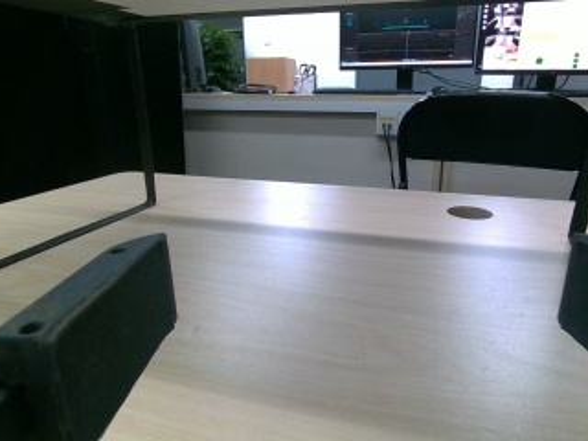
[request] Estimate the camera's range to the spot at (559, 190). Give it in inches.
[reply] I'd say 51.0 inches.
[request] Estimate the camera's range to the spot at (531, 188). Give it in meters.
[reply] 1.325 meters from the camera.
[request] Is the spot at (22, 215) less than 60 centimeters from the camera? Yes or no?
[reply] Yes.
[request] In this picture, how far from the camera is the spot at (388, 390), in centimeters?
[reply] About 19.7 centimeters.
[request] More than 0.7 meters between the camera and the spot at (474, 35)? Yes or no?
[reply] Yes.
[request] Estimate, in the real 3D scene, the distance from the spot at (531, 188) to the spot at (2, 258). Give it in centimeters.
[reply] Estimated: 145.2 centimeters.
